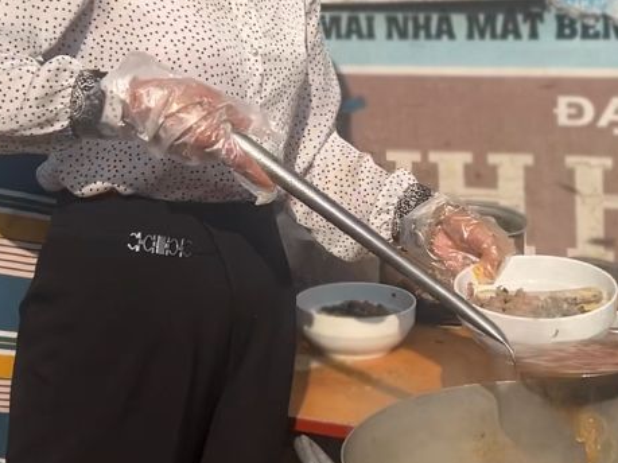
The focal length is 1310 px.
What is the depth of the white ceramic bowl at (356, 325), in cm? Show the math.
Edges: (297, 321), (415, 321)
Real span ~ 23.9 cm
Span in the image = 415 - 297 = 118 px
Distance = focal length * real span / span in the image = 1310 * 23.9 / 118 = 265.3 cm
